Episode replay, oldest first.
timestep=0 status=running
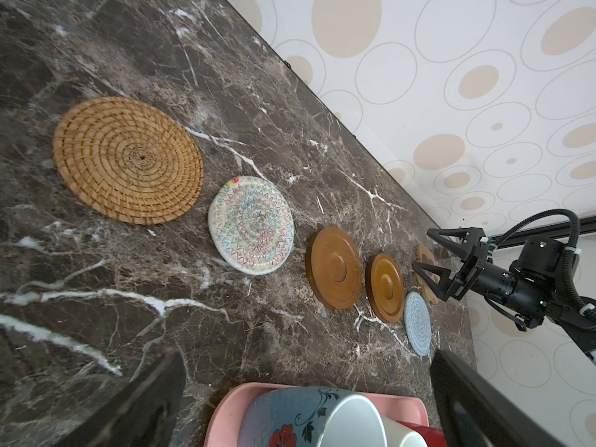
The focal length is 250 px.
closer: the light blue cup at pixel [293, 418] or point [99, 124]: the light blue cup at pixel [293, 418]
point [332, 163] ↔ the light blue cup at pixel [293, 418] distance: 34.3 cm
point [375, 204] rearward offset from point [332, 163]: 6.9 cm
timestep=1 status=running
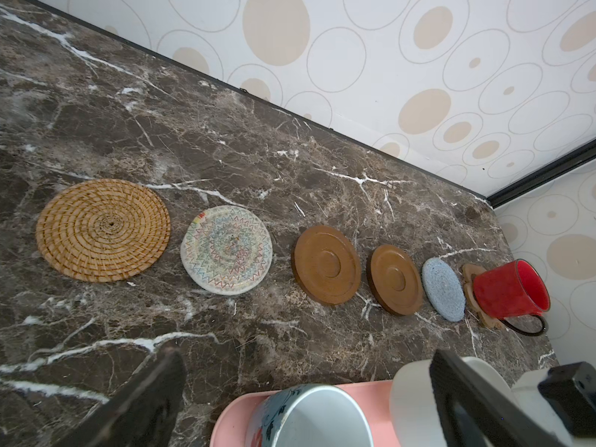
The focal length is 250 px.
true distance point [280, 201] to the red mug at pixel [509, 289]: 42.4 cm
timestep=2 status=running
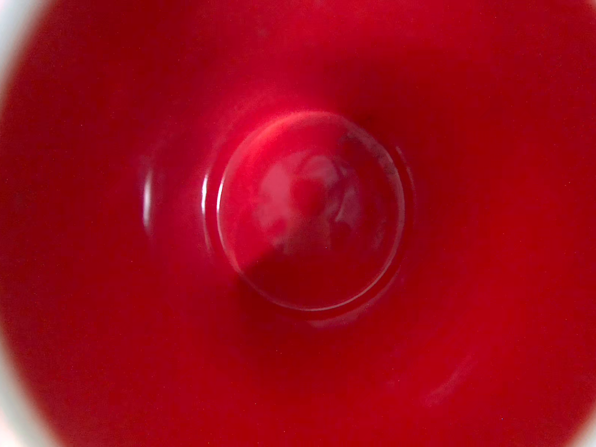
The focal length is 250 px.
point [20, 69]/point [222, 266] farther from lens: point [222, 266]
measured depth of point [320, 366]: 9.0 cm
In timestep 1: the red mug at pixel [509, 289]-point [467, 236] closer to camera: the red mug at pixel [509, 289]
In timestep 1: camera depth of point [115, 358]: 22.4 cm
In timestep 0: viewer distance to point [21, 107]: 18.3 cm
